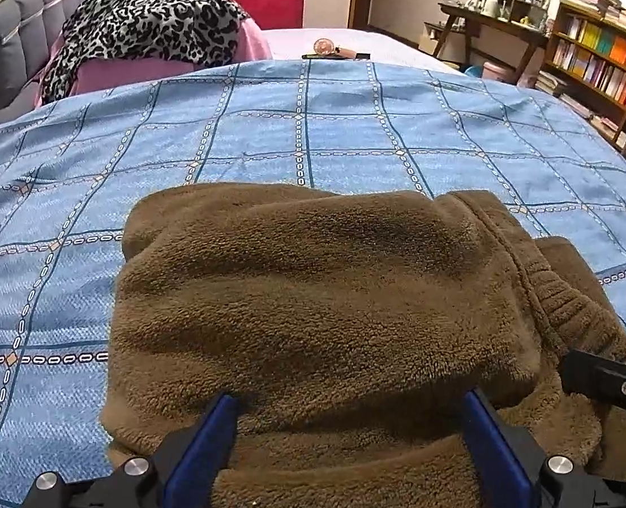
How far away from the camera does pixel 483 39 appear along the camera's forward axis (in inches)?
107.80

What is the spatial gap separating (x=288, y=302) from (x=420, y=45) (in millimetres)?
4117

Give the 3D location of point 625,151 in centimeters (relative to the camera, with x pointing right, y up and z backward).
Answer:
(143.2, 55.9, -109.8)

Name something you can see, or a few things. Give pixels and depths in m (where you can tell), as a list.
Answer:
- blue checked bedspread (70,279): 0.256 m
- brown fleece pants (330,313): 0.130 m
- leopard-print cloth (149,25)
- grey headboard (8,47)

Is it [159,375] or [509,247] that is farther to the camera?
[509,247]

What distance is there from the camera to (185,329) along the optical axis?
0.423 ft

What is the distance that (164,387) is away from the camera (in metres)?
0.119

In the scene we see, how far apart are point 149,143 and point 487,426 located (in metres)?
0.502

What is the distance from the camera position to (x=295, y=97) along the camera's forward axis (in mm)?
535

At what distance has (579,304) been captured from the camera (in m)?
0.140

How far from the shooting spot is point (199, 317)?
12.9cm

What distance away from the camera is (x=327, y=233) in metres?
0.149

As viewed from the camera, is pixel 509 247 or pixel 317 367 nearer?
pixel 317 367

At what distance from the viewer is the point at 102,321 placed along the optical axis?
230mm

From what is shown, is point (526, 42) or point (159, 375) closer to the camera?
point (159, 375)

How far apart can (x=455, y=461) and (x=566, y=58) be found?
2891 millimetres

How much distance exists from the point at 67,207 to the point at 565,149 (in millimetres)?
796

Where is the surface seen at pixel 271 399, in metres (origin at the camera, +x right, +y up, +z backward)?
(-0.016, -0.052, -0.118)
